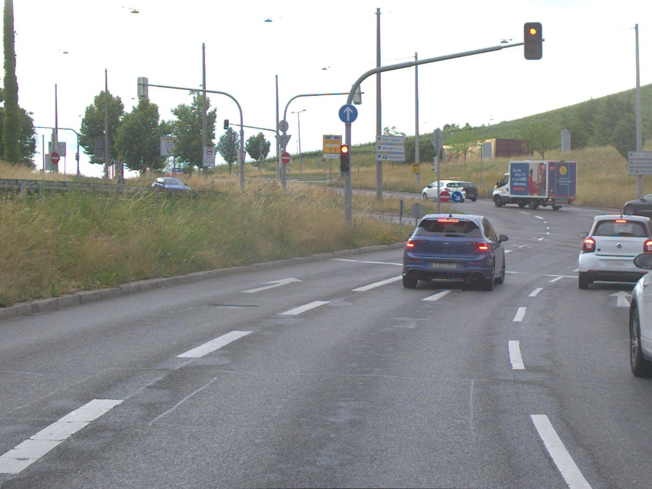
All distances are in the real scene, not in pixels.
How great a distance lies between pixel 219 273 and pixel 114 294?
5.96 metres

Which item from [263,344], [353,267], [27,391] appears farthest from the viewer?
[353,267]

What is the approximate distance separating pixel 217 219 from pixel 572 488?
24506 millimetres

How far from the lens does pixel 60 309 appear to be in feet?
63.7

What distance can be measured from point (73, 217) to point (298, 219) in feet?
36.1

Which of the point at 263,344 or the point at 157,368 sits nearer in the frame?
the point at 157,368

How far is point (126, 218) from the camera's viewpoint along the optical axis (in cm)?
2737

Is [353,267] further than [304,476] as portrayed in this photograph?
Yes

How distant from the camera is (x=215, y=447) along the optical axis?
8.89 metres

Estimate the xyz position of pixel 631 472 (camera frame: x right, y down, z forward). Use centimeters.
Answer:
(179, 133, 818)

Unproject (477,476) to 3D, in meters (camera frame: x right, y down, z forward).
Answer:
(0.88, 1.34, 8.12)

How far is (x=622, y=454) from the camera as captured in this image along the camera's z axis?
29.1 feet

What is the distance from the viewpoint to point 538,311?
21324 millimetres

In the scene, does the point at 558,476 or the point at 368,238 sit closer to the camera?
the point at 558,476

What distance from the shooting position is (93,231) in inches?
989

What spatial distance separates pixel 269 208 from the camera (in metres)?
37.1

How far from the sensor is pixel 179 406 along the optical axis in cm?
1063

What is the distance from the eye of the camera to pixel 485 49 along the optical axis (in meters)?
40.6

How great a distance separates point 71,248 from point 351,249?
16.6 metres

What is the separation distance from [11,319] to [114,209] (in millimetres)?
9149

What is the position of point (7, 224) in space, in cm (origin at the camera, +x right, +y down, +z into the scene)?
(-471, -30, 2077)

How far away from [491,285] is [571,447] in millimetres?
18556

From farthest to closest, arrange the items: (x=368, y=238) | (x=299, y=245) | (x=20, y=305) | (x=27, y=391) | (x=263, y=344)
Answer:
(x=368, y=238)
(x=299, y=245)
(x=20, y=305)
(x=263, y=344)
(x=27, y=391)
